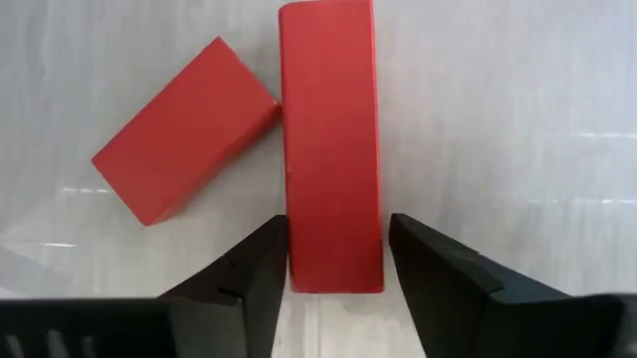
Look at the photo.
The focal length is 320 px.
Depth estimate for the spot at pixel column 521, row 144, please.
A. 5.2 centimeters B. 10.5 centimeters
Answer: B
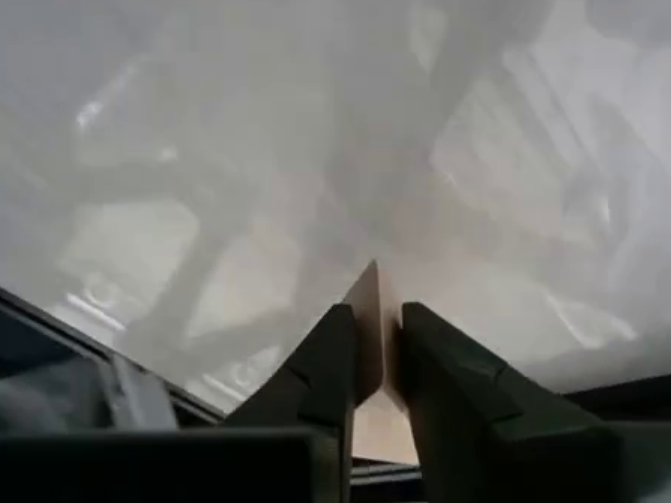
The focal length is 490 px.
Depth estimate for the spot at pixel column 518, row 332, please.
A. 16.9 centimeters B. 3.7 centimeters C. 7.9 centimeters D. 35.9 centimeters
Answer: A
